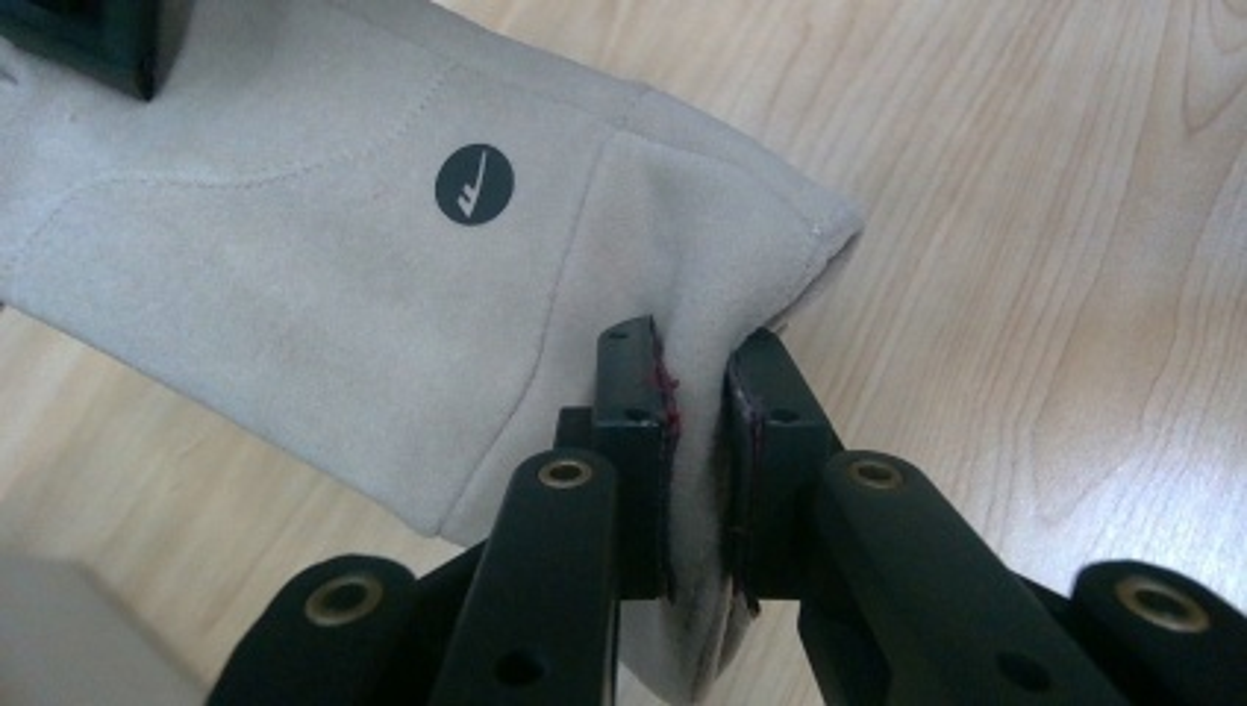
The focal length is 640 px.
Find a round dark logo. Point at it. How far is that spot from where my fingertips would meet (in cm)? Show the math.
Where the fingertips would meet: pixel (678, 395), depth ≈ 11.4 cm
Round dark logo: pixel (474, 177), depth ≈ 14.3 cm
Ahead = object depth − fingertip depth = 14.3 − 11.4 = 2.9 cm
Right of the fingertips ≈ -4.3 cm
Down from the fingertips ≈ -4.7 cm
Total distance = √(ahead² + right² + down²) = √(2.9² + (-4.3)² + (-4.7)²) = 7.0 cm
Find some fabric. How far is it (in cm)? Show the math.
Location: (348, 236)
Edges: (301, 453), (539, 55)
Apparent size = √((539 − 301)² + (453 − 55)²) = 464 px
Physical size ≈ 10.8 cm
Distance from the camera = focal length × physical size / apparent size = 640 × 10.8 / 464 = 14.9 cm
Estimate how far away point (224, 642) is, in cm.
22.6
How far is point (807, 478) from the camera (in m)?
0.077
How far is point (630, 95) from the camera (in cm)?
14.1
